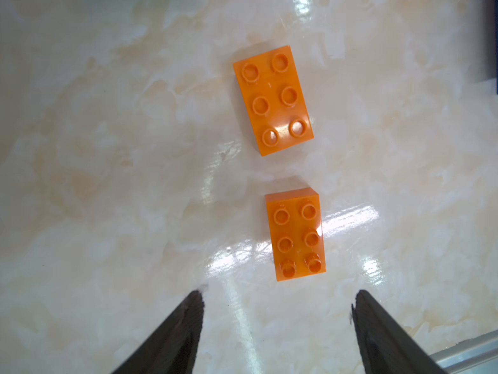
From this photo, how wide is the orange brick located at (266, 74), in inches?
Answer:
I'd estimate 1.2 in.
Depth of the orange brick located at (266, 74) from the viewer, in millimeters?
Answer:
113 mm or so.
